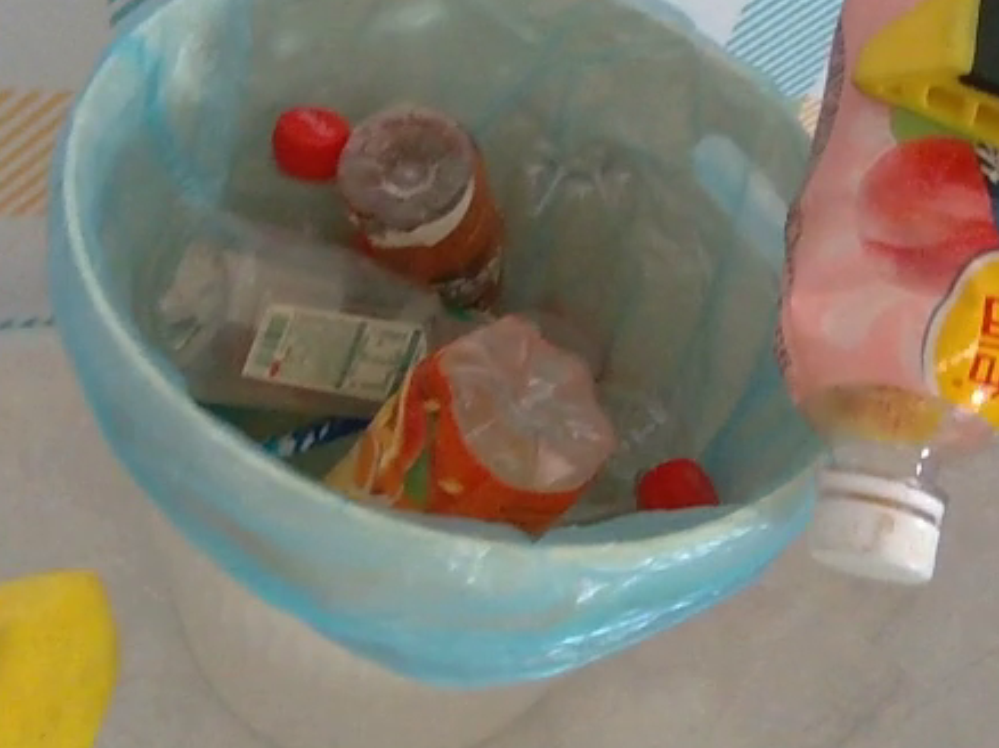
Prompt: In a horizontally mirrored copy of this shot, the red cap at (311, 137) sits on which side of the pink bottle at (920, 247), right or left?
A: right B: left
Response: A: right

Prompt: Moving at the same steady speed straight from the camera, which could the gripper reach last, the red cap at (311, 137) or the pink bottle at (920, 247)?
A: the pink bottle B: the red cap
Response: B: the red cap

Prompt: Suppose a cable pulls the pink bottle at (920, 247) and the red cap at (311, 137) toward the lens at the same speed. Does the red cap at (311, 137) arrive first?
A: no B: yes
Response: A: no

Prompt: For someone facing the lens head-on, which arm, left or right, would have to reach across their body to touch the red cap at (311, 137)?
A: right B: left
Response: B: left

